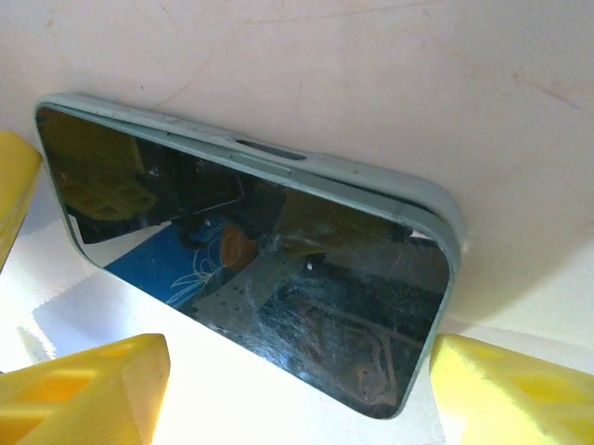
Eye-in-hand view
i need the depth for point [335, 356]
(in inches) Roughly 4.3 inches.
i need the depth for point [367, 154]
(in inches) Roughly 3.7 inches.
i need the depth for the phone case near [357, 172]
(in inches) Roughly 3.6 inches.
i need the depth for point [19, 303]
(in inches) Roughly 10.2 inches.
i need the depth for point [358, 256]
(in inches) Roughly 3.6 inches.
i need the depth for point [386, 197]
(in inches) Roughly 3.5 inches.
